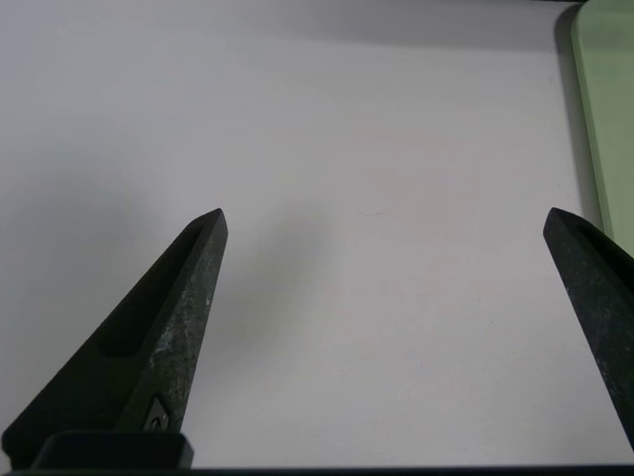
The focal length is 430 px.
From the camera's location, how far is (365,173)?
0.275 metres

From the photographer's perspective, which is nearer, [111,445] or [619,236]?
[111,445]

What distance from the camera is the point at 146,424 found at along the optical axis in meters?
0.074

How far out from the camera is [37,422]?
66 millimetres

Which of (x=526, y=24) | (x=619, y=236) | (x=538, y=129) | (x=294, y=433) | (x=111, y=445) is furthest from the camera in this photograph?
(x=526, y=24)

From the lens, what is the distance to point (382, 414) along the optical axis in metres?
0.237

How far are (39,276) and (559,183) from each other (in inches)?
12.95

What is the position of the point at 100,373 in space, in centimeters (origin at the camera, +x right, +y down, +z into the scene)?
(-3.5, 2.2, 7.3)

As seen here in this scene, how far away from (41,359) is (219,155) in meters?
0.153

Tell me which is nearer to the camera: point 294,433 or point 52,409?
point 52,409

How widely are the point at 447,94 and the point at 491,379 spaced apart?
19.0cm

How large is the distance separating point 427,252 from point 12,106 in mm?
281

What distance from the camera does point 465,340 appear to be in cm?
24.8

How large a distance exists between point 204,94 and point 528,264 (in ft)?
0.783

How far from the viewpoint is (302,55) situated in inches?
11.75

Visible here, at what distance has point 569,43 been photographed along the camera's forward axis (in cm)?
30.5

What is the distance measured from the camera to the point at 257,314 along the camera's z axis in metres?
0.252

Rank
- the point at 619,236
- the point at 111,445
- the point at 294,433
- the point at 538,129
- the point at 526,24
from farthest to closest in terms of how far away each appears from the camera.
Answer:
the point at 526,24
the point at 538,129
the point at 619,236
the point at 294,433
the point at 111,445

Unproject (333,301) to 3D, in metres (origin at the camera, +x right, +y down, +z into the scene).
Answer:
(0.010, 0.038, 0.254)

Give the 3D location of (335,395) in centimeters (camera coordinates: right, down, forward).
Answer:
(1.1, 8.8, 24.0)

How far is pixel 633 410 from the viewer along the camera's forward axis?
0.263 feet

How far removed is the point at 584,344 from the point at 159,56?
333mm

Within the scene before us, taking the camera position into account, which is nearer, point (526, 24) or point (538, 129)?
point (538, 129)
